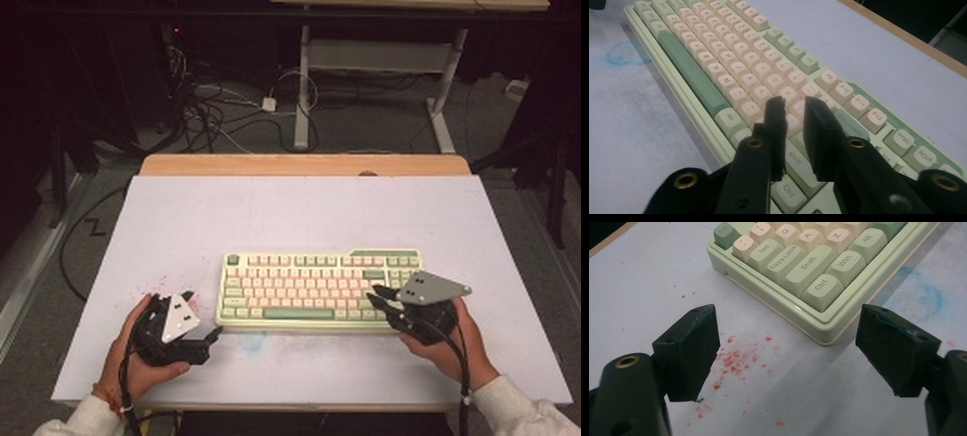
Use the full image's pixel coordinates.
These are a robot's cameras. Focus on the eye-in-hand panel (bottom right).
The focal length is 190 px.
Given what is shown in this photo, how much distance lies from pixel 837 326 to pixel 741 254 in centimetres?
9.2

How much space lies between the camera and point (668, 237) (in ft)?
0.867

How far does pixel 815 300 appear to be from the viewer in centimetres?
11.8

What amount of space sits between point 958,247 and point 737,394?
0.187 metres

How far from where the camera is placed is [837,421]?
0.108m

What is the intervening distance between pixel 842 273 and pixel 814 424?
0.300 feet

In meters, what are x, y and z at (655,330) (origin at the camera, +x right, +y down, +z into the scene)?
(-0.117, 0.001, 0.183)

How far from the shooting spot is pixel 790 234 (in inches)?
5.78

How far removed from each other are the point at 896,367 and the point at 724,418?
10.4cm

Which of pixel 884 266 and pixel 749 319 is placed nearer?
pixel 884 266

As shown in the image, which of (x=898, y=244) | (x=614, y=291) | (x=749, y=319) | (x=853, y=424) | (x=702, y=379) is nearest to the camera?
(x=702, y=379)

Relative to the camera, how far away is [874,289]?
12.7 centimetres

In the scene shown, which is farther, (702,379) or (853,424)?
(853,424)

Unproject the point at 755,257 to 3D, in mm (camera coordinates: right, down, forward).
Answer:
(-17, -54, 144)

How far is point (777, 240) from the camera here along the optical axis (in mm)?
151

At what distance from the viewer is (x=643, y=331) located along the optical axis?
0.614ft

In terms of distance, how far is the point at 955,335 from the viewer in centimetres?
11.2

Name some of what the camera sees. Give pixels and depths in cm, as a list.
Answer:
- keyboard (802, 280): 12.3 cm
